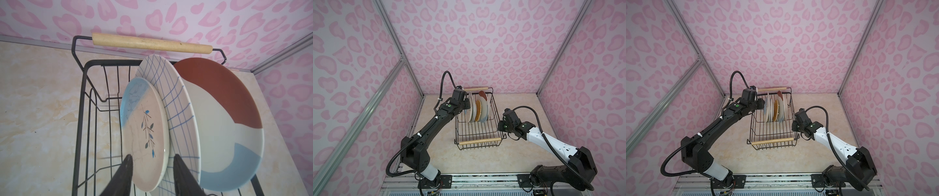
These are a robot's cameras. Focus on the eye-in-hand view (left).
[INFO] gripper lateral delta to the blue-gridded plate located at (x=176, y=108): 28 millimeters to the right.
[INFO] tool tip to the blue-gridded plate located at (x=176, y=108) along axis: 44 millimeters.
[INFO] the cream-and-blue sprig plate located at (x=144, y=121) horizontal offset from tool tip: 12 millimeters to the left.
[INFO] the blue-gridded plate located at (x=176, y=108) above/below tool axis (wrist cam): 22 millimeters up.
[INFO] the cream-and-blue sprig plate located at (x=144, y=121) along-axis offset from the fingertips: 94 millimeters.
